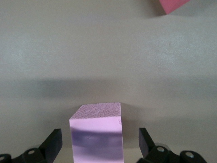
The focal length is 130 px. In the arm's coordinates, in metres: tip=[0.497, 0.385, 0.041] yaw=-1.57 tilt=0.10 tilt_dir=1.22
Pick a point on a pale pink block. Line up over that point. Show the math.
Pale pink block: pixel (96, 126)
Going straight down, the gripper lands at: (100, 129)
Error right in the picture ≈ 0.000 m
Error up in the picture ≈ 0.016 m
Picture right, in the arm's axes = (cos(yaw), sin(yaw)) = (cos(-1.57), sin(-1.57)) = (0.001, -1.000)
Picture up, in the arm's axes = (-sin(yaw), cos(yaw)) = (1.000, 0.001)
Move = error right · picture right + error up · picture up = 0.000 · (0.001, -1.000) + 0.016 · (1.000, 0.001) = (0.016, 0.000) m
New position = tip + move = (0.497, 0.385) + (0.016, 0.000) = (0.513, 0.385) m
Length of the move = √(0.016² + 0.000²) = 0.016 m
Lined up already (within 0.02 m)? 0.016 < 0.02, so yes
